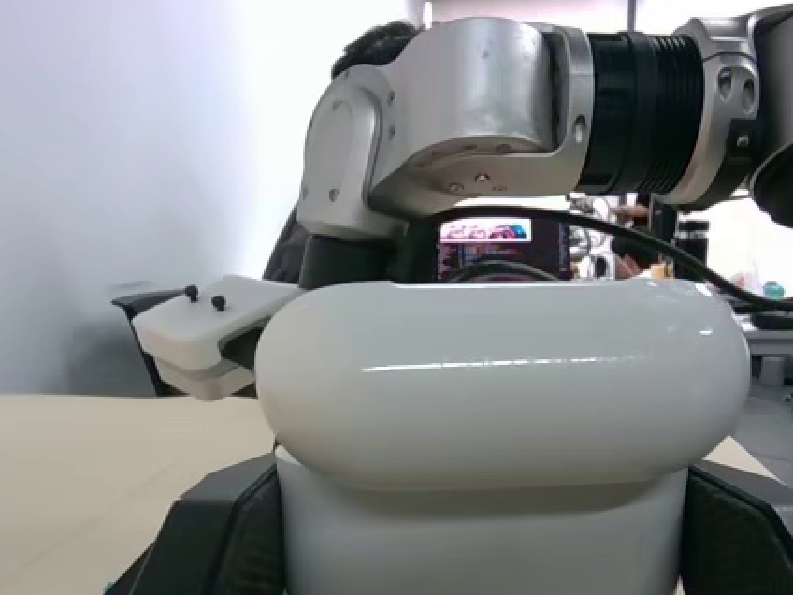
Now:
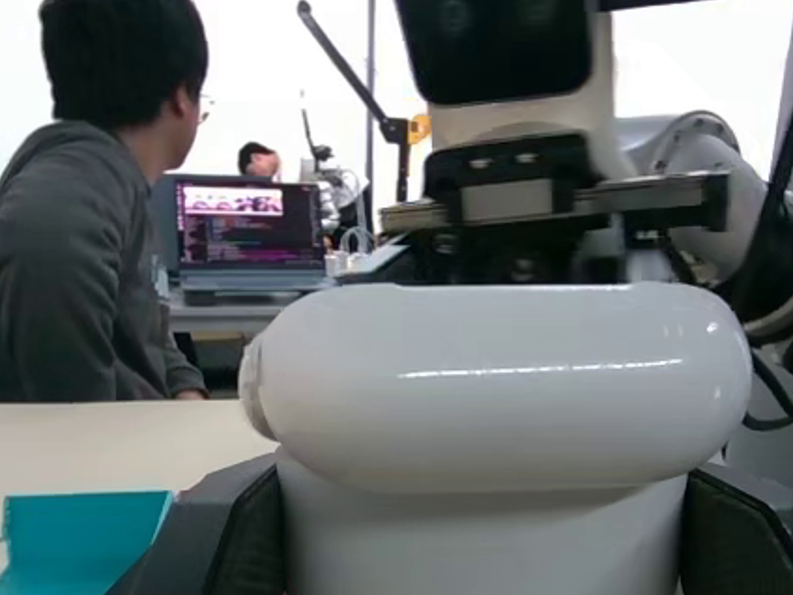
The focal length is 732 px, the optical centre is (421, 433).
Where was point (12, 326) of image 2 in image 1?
hidden
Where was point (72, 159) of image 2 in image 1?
hidden
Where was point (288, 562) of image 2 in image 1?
on the gripper
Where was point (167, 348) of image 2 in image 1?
hidden
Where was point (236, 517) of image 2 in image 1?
on the gripper
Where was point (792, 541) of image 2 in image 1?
on the gripper
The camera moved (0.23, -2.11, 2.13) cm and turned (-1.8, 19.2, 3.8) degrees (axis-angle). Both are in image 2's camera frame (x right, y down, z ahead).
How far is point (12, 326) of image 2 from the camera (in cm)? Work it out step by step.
Match in image 1: hidden, so can't triangulate
Depth by eye ≈ 81.5 cm
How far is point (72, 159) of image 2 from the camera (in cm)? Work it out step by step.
Match in image 1: hidden, so can't triangulate
Depth by eye ≈ 86.5 cm
